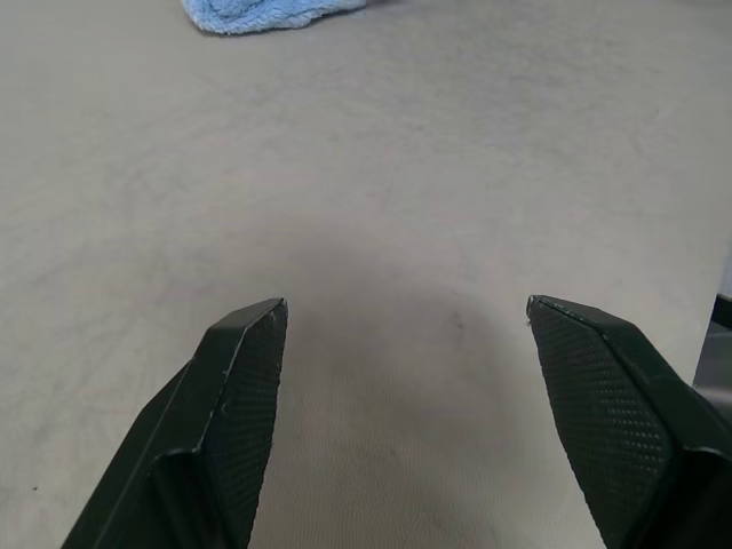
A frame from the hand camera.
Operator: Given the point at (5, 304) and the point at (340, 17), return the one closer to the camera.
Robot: The point at (5, 304)
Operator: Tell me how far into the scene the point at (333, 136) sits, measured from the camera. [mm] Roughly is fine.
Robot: 195 millimetres
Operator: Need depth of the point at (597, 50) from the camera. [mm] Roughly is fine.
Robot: 253 millimetres
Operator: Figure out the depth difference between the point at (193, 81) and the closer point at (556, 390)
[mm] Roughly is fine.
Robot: 121 millimetres
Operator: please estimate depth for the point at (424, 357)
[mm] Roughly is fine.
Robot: 135 millimetres
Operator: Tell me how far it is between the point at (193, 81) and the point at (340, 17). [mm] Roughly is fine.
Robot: 97 millimetres
